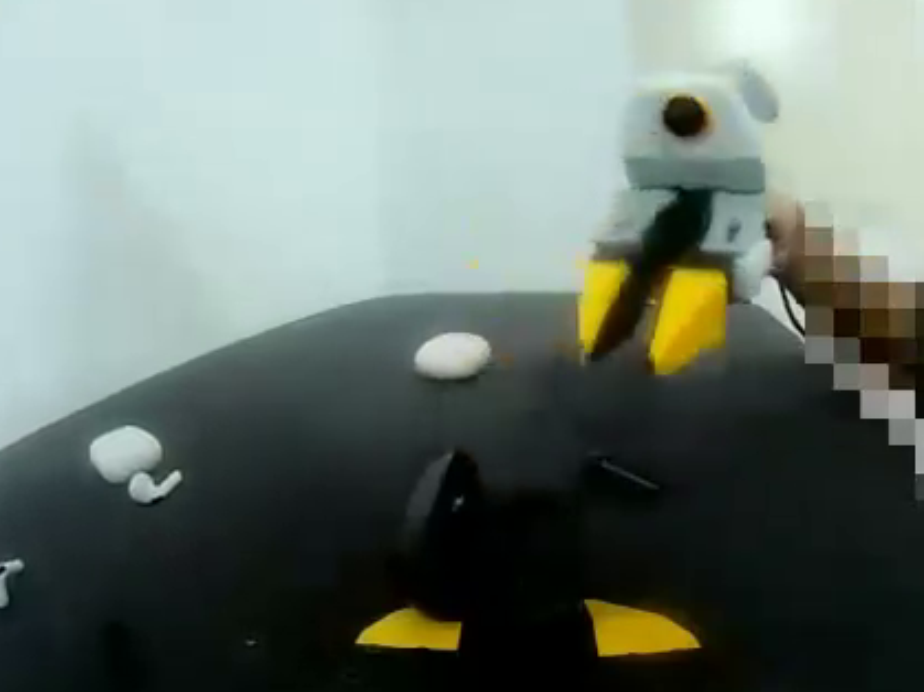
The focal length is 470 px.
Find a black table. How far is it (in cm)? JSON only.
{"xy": [867, 574], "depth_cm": 11.3}
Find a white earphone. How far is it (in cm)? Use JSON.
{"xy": [155, 488], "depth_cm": 17.6}
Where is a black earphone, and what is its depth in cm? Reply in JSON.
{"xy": [620, 477], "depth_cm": 19.2}
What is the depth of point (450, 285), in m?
0.852
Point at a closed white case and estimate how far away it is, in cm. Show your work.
Location: (453, 355)
Endpoints: (415, 355), (490, 355)
Span in the image = 490 - 415 = 75 px
Physical span ~ 5.7 cm
Depth = focal length * physical span / span in the image = 470 * 5.7 / 75 = 35.7 cm
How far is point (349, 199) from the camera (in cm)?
73.8
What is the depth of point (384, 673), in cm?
7.6
